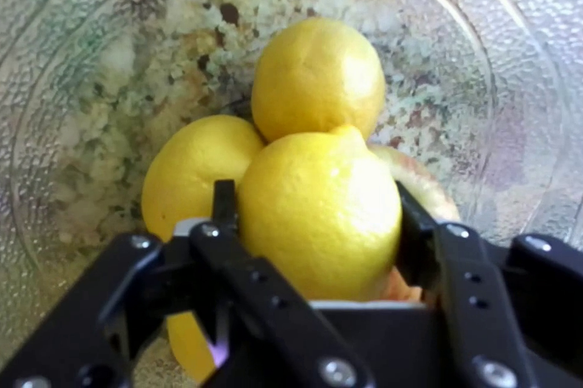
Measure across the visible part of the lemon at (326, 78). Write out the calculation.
Physical span ≈ 5.3 cm
Edge pixels: (254, 80), (384, 77)
Apparent span = √((384 − 254)² + (80 − 77)²) = 130 px
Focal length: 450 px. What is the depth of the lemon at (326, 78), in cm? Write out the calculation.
Distance = focal length × physical span / apparent span = 450 × 5.3 / 130 = 18.3 cm
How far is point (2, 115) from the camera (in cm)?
15.2
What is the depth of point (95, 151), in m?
0.217
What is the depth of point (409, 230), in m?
0.140
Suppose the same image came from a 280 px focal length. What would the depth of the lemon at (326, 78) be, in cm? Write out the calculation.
Distance = focal length × physical span / apparent span = 280 × 5.3 / 130 = 11.4 cm
